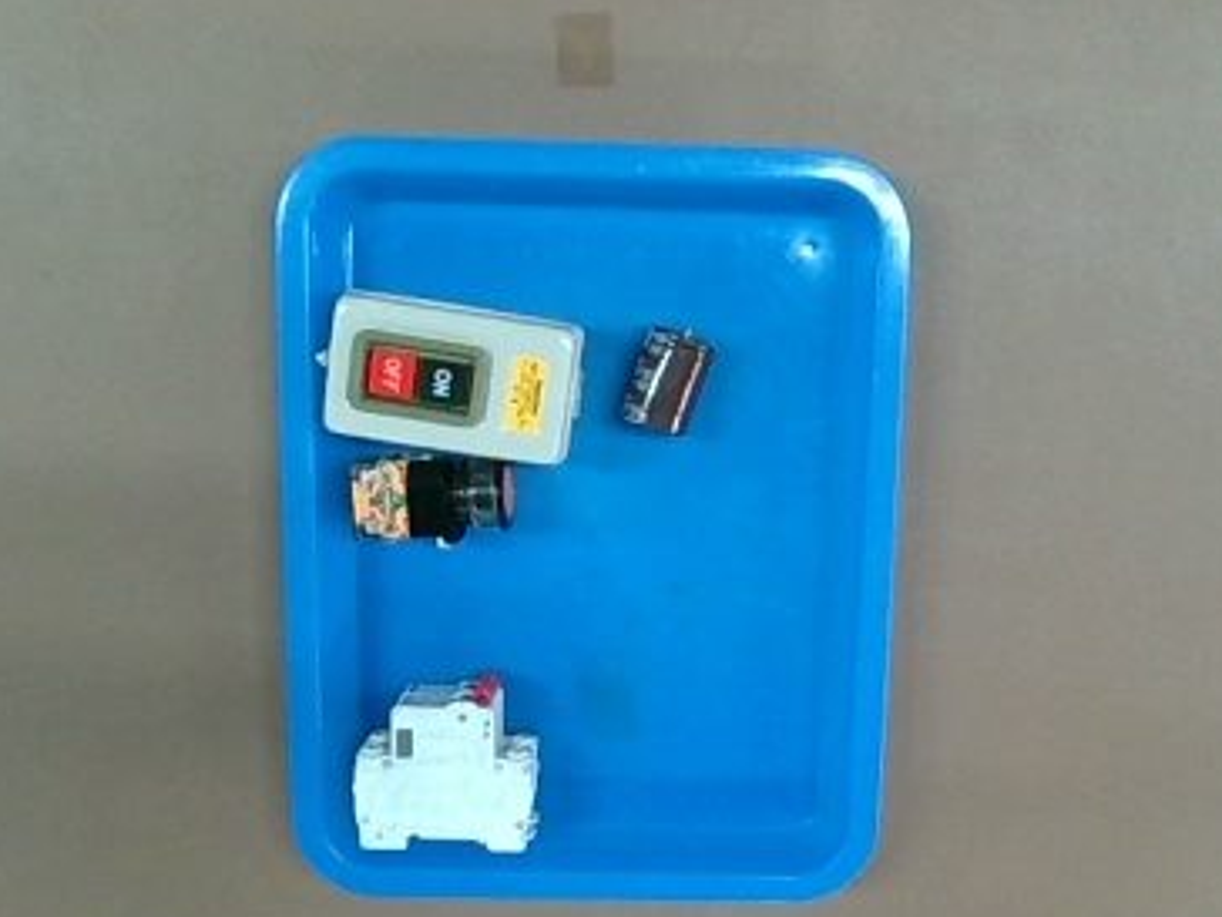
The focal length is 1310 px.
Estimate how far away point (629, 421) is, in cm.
58.1
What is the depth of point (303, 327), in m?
0.54
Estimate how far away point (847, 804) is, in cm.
59.1
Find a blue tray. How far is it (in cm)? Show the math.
Pixel: (683, 602)
Opposite edges: (584, 894), (595, 145)
Size in pixels = √((595 − 584)² + (894 − 145)²) = 749 px
Actual size ≈ 32.7 cm
Depth = focal length × actual size ÷ size in pixels = 1310 × 32.7 ÷ 749 = 57.2 cm
